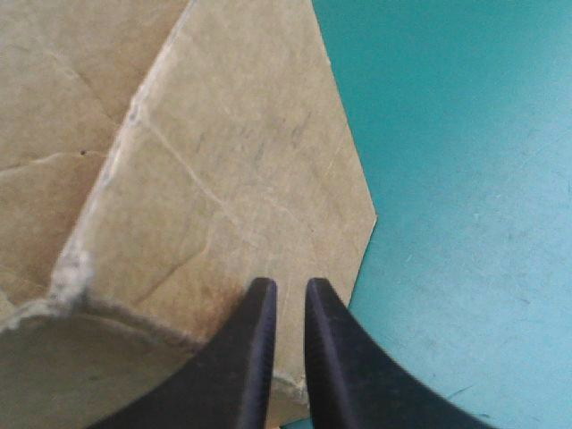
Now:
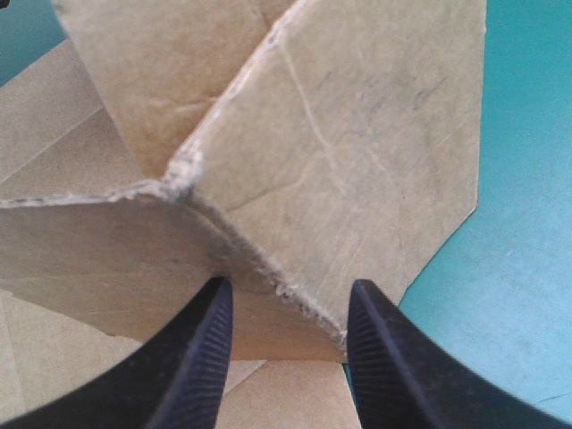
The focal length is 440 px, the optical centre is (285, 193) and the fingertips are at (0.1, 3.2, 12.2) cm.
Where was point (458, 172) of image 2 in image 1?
[351, 192]
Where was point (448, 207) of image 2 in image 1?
[354, 227]
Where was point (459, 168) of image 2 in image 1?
[351, 188]
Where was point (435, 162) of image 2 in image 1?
[328, 189]
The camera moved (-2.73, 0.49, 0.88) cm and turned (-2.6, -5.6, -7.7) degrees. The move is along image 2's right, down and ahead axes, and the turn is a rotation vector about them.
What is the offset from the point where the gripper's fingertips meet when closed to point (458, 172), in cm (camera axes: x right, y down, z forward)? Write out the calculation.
Same point in image 1: (351, 192)
Lens distortion: small
Corrected for the turn = (351, 192) rotated by (2.6, 5.6, 7.7) degrees = (397, 184)
Parallax in x = 397 - 458 = -61 px
Pixels from centre = 397 - 285 = 112 px
Depth = (focal length × move right - pixels from centre × move ahead) / parallax = (440 × (-2.73) - 112 × 0.88) / (-61) = (-1201.2 - 98.56) / (-61) = -1299.76 / (-61) = 21.3 cm
Right of the camera = (x - centre x) × depth / focal length = (458 - 285) × 21.3 / 440 = 8.4 cm
Down from the camera = (y - centre y) × depth / focal length = (172 - 193) × 21.3 / 440 = -1.0 cm
Offset = (right, down, depth) - fingertips = (8.4, -1.0, 21.3) - (0.1, 3.2, 12.2) = (8.3, -4.2, 9.1) cm
Would the fingertips close on that exact spot? no
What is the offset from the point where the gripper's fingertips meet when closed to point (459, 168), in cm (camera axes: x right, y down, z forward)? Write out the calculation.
Same point in image 1: (351, 188)
Lens distortion: small
Corrected for the turn = (351, 188) rotated by (2.6, 5.6, 7.7) degrees = (397, 180)
Parallax in x = 397 - 459 = -62 px
Pixels from centre = 397 - 285 = 112 px
Depth = (focal length × move right - pixels from centre × move ahead) / parallax = (440 × (-2.73) - 112 × 0.88) / (-62) = (-1201.2 - 98.56) / (-62) = -1299.76 / (-62) = 21.0 cm
Right of the camera = (x - centre x) × depth / focal length = (459 - 285) × 21.0 / 440 = 8.3 cm
Down from the camera = (y - centre y) × depth / focal length = (168 - 193) × 21.0 / 440 = -1.2 cm
Offset = (right, down, depth) - fingertips = (8.3, -1.2, 21.0) - (0.1, 3.2, 12.2) = (8.2, -4.4, 8.8) cm
Would the fingertips close on that exact spot? no
